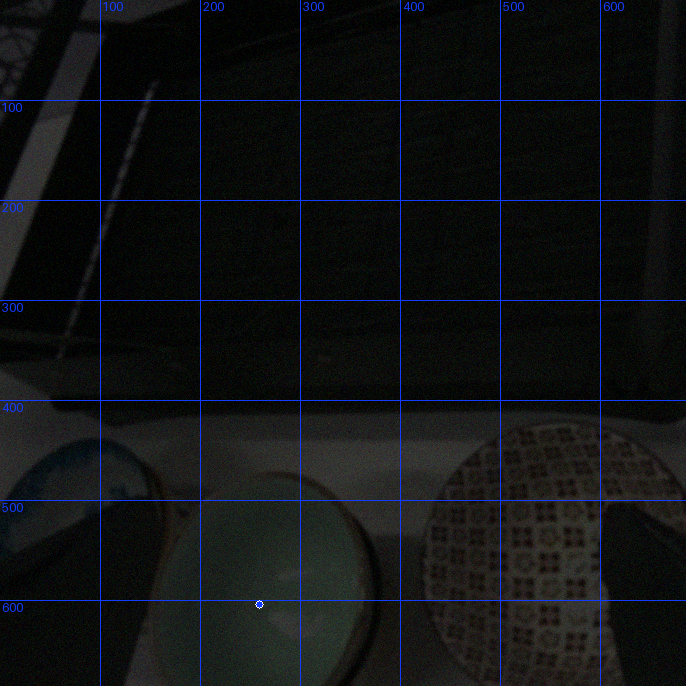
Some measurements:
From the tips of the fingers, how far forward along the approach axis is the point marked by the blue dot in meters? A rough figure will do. 0.10 metres ahead.
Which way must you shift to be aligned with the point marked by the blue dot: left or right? From what I can see, left.
